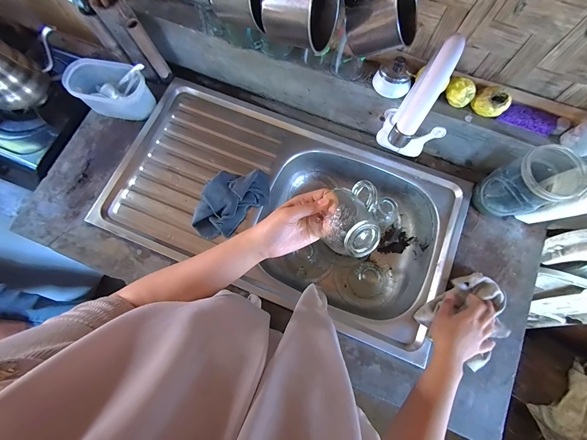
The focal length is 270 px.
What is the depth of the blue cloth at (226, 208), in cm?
57.5
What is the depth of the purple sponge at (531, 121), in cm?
48.7
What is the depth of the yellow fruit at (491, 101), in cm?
48.3
